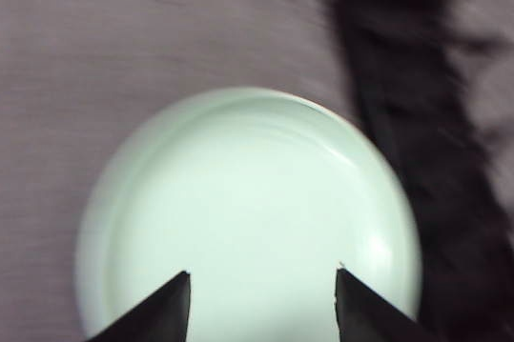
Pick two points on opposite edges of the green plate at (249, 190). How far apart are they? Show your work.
Actual span ≈ 23.3 cm
Edge pixels: (77, 249), (418, 249)
Span in pixels = 418 − 77 = 341 px
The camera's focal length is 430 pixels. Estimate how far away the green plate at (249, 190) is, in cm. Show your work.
Depth = focal length × actual span / span in pixels = 430 × 23.3 / 341 = 29.4 cm
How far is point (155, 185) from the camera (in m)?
0.263
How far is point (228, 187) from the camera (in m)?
0.281
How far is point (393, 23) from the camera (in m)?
0.370
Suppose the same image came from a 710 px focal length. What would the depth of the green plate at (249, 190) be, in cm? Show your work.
Depth = focal length × actual span / span in pixels = 710 × 23.3 / 341 = 48.5 cm
